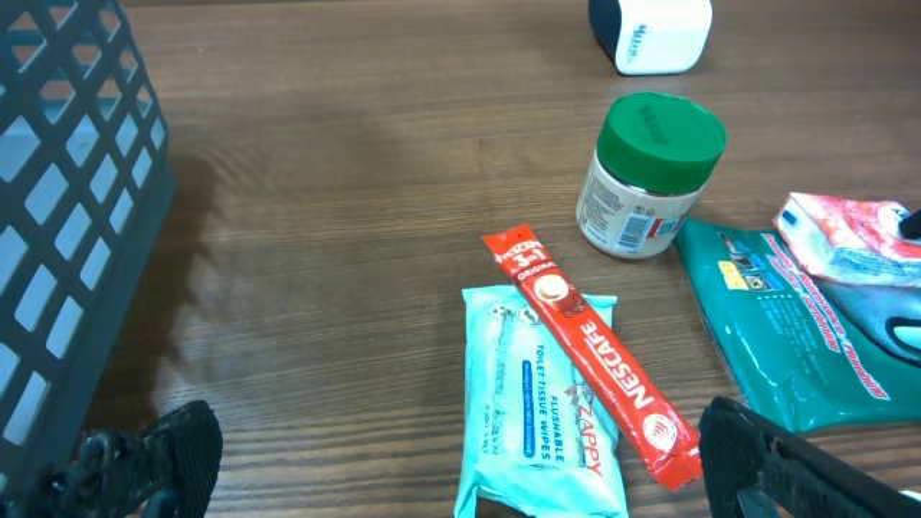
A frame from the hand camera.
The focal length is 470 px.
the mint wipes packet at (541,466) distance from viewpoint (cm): 18.9
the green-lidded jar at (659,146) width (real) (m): 0.063
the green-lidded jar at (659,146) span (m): 0.099
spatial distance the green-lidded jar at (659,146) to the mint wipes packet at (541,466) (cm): 17.2
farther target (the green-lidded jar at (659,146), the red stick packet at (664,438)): green-lidded jar
